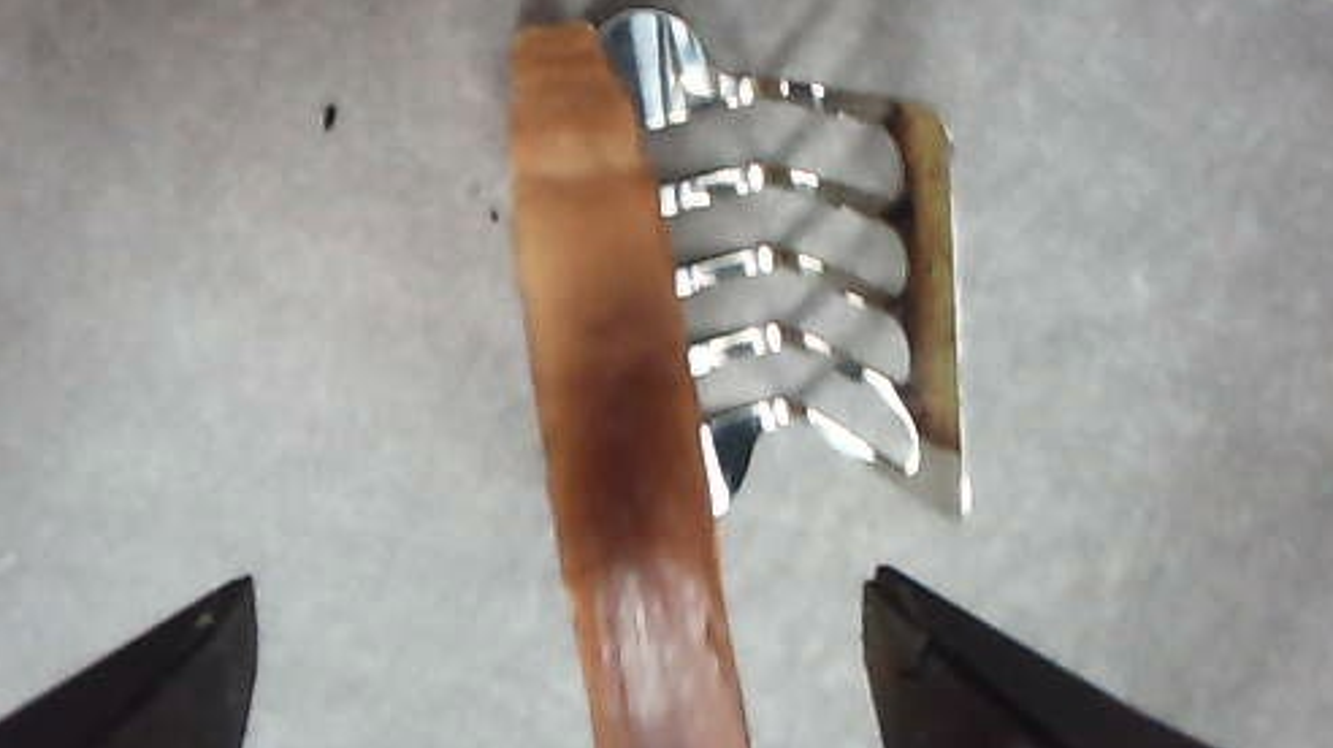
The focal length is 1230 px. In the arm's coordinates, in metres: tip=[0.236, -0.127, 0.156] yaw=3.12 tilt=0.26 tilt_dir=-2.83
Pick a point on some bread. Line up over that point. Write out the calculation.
Bread: pixel (624, 443)
Going straight down, the gripper lands at: (395, 322)
Offset right in the picture ~ 0.010 m
Offset up in the picture ~ 0.017 m, after correcting for the viewing angle (in raw pixels, the point is below the landing spot)
Picture right, in the arm's axes = (cos(yaw), sin(yaw)) = (cos(3.12), sin(3.12)) = (-1.000, 0.022)
Picture up, in the arm's axes = (-sin(yaw), cos(yaw)) = (-0.022, -1.000)
Move = offset right * picture right + offset up * picture up = 0.010 * (-1.000, 0.022) + 0.017 * (-0.022, -1.000) = (-0.010, -0.017) m
New position = tip + move = (0.236, -0.127) + (-0.010, -0.017) = (0.226, -0.144) m
Length of the move = sqrt((-0.010)**2 + (-0.017)**2) = 0.01972 m
Lined up before the move (within 0.02 m)? 0.01972 < 0.02, so yes
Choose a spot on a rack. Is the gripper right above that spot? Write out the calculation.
Rack: pixel (930, 288)
Going straight down, the gripper lands at: (395, 322)
Offset right in the picture ~ 0.099 m
Offset up in the picture ~ 0.011 m
Picture right, in the arm's axes = (cos(yaw), sin(yaw)) = (cos(3.12), sin(3.12)) = (-1.000, 0.022)
Picture up, in the arm's axes = (-sin(yaw), cos(yaw)) = (-0.022, -1.000)
Move = offset right * picture right + offset up * picture up = 0.099 * (-1.000, 0.022) + 0.011 * (-0.022, -1.000) = (-0.099, -0.009) m
New position = tip + move = (0.236, -0.127) + (-0.099, -0.009) = (0.137, -0.136) m
Length of the move = sqrt((-0.099)**2 + (-0.009)**2) = 0.099 m
Lined up (within 0.02 m)? 0.099 >= 0.02, so no
